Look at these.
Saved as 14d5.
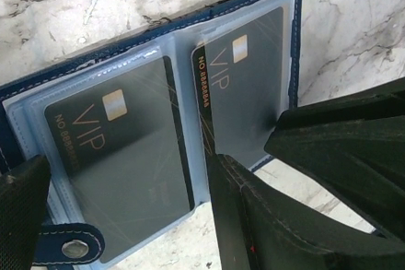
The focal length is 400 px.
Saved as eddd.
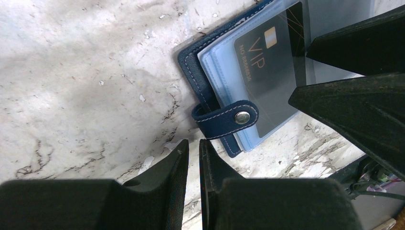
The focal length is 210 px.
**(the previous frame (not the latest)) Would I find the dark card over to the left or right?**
Left

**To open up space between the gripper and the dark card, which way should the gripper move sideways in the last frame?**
Left

